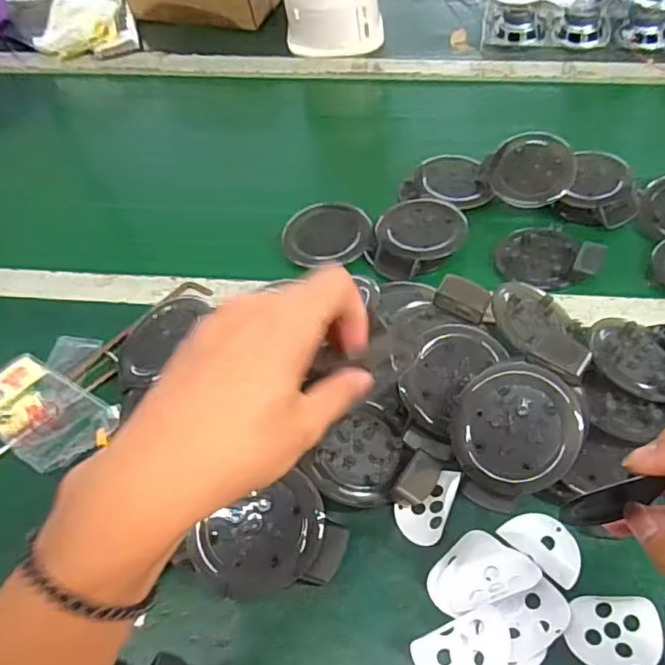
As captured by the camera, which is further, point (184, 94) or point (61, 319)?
point (184, 94)

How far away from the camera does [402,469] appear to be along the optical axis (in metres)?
0.400

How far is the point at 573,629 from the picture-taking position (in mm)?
301

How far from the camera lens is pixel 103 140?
102.9cm

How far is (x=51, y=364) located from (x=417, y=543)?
36.5 cm

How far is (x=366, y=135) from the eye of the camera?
989 millimetres

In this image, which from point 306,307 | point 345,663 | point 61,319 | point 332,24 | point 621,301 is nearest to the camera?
point 306,307

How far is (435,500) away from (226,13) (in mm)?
818

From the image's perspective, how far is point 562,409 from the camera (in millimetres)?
356

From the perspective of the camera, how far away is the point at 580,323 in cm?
47.4

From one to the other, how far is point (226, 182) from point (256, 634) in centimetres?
86.0

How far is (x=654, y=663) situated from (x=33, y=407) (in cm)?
51.1

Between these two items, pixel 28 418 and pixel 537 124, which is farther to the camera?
pixel 537 124

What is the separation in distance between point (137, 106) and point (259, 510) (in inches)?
31.91

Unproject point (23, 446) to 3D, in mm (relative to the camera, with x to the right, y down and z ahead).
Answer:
(-236, 99, 477)

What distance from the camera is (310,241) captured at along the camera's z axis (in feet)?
1.979

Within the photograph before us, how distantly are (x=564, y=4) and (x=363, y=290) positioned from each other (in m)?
0.612

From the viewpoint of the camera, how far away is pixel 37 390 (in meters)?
0.522

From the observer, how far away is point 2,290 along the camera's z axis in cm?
62.6

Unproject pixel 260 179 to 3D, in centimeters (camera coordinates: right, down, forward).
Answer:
(-10.5, -24.5, 106.6)

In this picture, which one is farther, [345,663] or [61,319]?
[61,319]

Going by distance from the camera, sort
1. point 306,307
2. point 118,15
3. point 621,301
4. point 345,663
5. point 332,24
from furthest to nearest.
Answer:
point 118,15 → point 332,24 → point 621,301 → point 345,663 → point 306,307

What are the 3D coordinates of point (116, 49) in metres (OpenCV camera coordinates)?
(-0.279, -0.371, 0.934)
